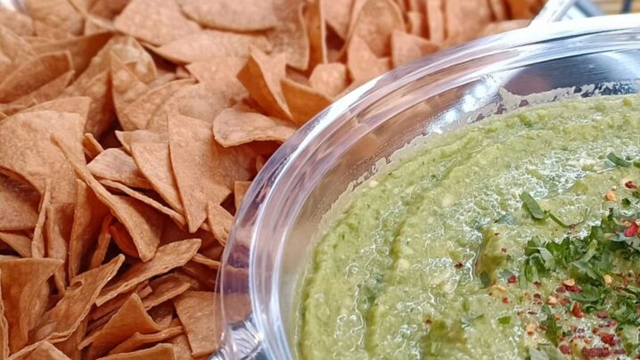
Looking at this photo, what's the depth of the spot at pixel (x=575, y=292)?
(A) 96.6 centimeters (B) 173.0 centimeters (C) 54.0 centimeters (D) 309.8 centimeters
C
Looking at this photo, what's the depth of the triangular chip at pixel (x=201, y=167)?
(A) 60.9 centimeters (B) 38.8 centimeters
A
Looking at this photo, what's the depth of the spot at pixel (x=203, y=131)?
(A) 98.9 centimeters (B) 155.8 centimeters (C) 62.8 centimeters (D) 245.3 centimeters
C
Looking at this photo, what's the depth of the spot at pixel (x=512, y=151)?
(A) 60.8 centimeters (B) 97.9 centimeters
A
Looking at this photo, what's the depth of the spot at pixel (x=471, y=135)?
(A) 19.9 centimeters (B) 42.7 centimeters (C) 29.2 centimeters (D) 62.7 centimeters
D
The triangular chip at pixel (x=201, y=167) is how far from the spot at pixel (x=512, y=151)?
(A) 6.8 centimeters (B) 13.8 centimeters
B
Find the distance between the spot at pixel (x=575, y=292) and the spot at pixel (x=471, y=135).
(A) 11.6 centimeters (B) 74.5 centimeters (C) 40.1 centimeters (D) 21.6 centimeters
A
